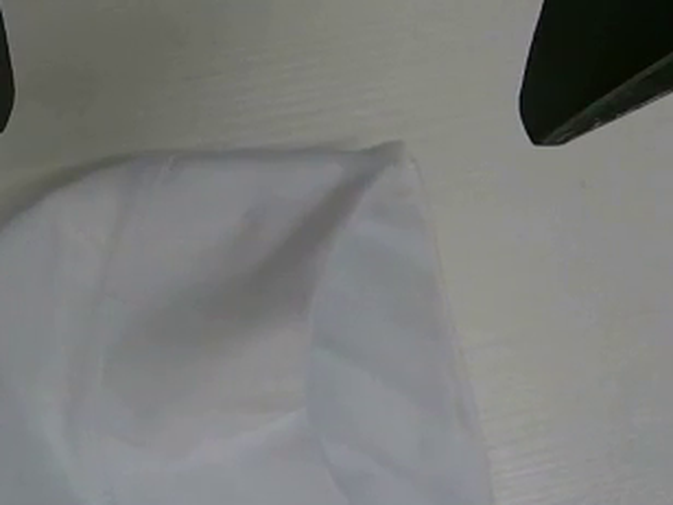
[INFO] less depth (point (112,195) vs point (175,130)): Point (112,195)
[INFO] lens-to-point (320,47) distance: 33.1 cm
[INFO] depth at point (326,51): 33.1 cm
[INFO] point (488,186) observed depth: 33.7 cm
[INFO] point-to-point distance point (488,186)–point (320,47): 8.4 cm
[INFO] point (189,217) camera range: 24.8 cm
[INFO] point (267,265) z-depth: 25.4 cm
